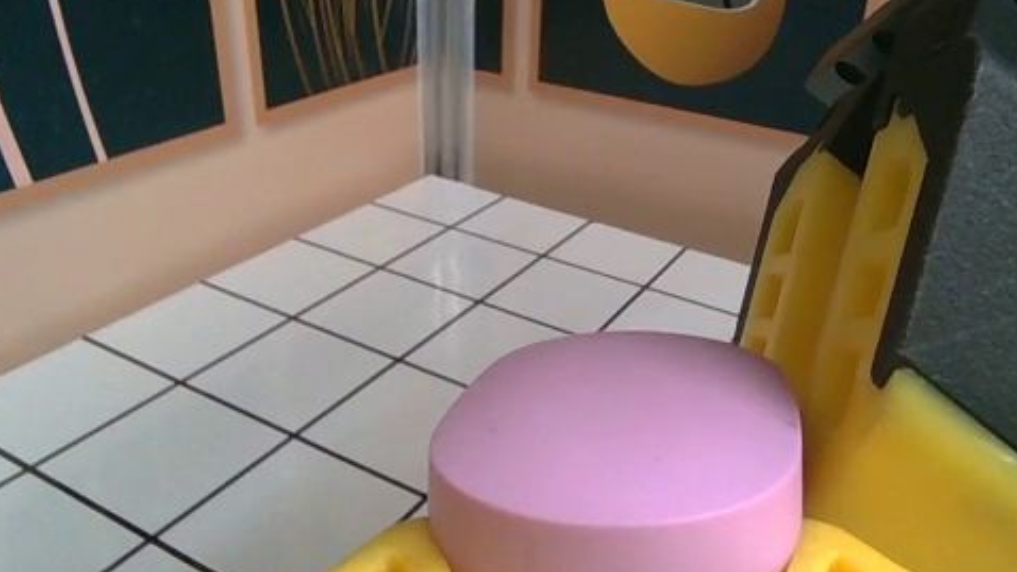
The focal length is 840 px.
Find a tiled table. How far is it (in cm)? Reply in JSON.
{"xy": [239, 402], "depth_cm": 53.3}
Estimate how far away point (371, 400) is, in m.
0.55
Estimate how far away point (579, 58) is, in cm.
83.0
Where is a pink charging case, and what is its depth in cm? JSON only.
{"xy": [615, 513], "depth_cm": 7.2}
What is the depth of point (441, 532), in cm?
8.2
